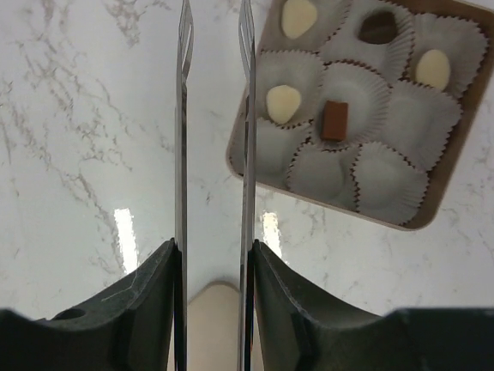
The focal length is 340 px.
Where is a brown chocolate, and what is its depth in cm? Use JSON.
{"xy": [378, 29], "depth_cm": 29.9}
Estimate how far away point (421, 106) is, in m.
0.303
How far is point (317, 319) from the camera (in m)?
0.065
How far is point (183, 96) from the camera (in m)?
0.334
